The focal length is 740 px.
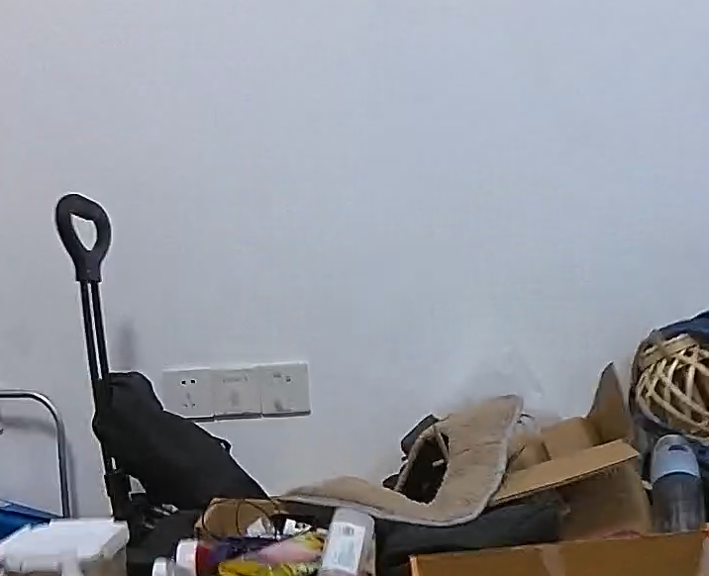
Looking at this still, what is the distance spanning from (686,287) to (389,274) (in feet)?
1.839

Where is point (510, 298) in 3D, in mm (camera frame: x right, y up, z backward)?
(275, -15, -1297)

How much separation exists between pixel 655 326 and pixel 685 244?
0.171 meters

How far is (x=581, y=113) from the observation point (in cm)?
132.0

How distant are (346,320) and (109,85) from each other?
0.632 meters

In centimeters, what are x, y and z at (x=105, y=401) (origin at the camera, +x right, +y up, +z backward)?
(-37.3, -15.7, -105.2)

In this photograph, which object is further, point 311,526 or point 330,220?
point 330,220

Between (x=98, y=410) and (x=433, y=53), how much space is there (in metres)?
0.845

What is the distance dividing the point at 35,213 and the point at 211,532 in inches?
29.76

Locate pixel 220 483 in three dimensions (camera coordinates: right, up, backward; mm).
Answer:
(-200, -280, -1043)

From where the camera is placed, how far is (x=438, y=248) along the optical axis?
1300 mm

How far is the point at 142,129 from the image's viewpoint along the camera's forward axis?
1306 millimetres

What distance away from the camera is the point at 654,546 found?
69.6 centimetres

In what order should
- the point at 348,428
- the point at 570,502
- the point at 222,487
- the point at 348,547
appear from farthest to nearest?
the point at 348,428 → the point at 222,487 → the point at 570,502 → the point at 348,547

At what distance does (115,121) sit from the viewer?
1.305 metres

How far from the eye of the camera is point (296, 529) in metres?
0.900

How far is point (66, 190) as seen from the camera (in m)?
1.296

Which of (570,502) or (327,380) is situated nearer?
(570,502)

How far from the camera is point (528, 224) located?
4.280 feet

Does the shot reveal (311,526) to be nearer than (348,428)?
Yes

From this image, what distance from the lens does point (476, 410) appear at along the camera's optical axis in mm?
1063

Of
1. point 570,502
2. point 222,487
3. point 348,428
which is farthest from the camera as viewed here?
point 348,428

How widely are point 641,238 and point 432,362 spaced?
45.7cm
